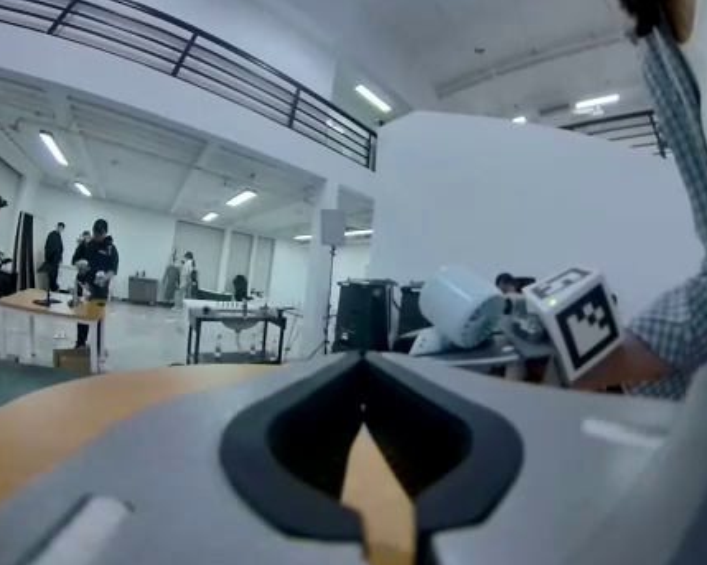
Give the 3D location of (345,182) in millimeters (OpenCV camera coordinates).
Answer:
(-92, -1145, 2682)

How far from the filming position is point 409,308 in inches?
85.91

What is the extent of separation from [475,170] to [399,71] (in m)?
1.837

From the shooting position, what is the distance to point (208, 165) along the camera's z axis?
2377mm

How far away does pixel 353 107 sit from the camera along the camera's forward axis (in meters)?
2.914

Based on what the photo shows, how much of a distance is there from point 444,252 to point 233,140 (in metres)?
2.239

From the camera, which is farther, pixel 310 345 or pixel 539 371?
pixel 310 345

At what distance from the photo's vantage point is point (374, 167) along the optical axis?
2980 mm

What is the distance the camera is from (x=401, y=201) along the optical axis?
2.654 meters

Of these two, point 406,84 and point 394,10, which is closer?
point 394,10

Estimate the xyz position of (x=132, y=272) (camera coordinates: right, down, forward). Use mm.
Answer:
(-3920, -11, 3593)

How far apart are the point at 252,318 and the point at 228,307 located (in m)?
0.297

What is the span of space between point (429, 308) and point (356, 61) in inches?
130.42

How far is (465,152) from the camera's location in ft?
7.304

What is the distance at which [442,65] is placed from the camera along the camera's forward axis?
7.924 feet

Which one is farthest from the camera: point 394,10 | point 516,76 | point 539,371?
point 516,76

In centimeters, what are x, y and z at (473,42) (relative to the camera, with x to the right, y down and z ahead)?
(151.9, -282.6, 198.1)

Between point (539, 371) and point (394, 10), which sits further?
point (394, 10)

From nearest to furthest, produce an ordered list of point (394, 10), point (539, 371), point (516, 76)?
point (539, 371) → point (394, 10) → point (516, 76)

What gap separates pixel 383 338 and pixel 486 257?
4.006ft

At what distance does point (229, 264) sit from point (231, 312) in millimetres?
2300

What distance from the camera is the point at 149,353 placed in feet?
7.758

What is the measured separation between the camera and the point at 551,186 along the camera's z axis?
178.1 cm
